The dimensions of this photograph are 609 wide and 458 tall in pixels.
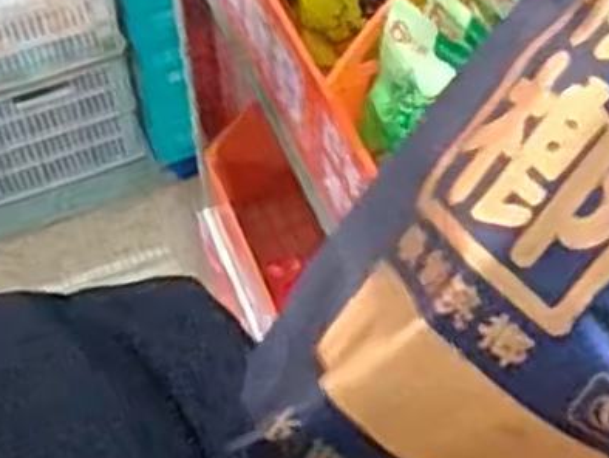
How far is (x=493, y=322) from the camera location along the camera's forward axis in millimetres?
164

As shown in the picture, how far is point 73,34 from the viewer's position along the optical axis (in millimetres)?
1771

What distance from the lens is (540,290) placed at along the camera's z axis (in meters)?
0.16

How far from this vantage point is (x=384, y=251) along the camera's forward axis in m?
0.19

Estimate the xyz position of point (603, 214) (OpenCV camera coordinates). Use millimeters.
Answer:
(42, -2, 158)

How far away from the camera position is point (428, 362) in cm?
17.1

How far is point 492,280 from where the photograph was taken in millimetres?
164

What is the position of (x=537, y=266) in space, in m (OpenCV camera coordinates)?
(0.033, 0.005, 0.161)

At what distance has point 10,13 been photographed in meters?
1.71

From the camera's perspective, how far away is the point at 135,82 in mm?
1857

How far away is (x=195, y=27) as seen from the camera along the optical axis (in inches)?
51.72

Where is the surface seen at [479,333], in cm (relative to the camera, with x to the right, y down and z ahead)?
(2.6, 1.5, 16.5)
